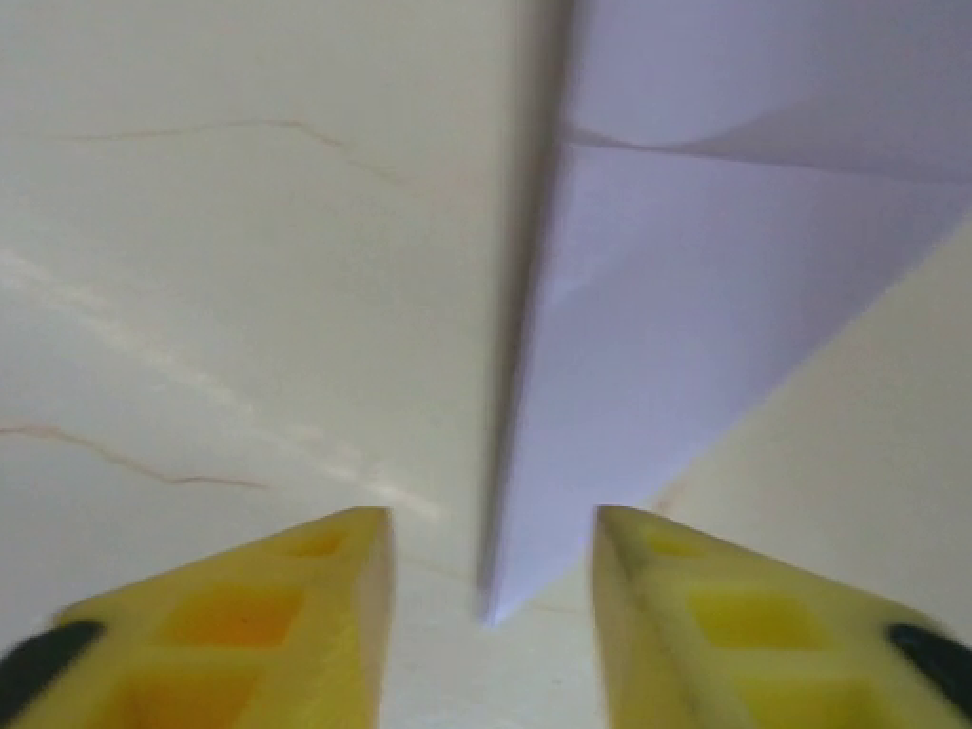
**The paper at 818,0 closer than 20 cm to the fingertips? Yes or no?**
Yes.

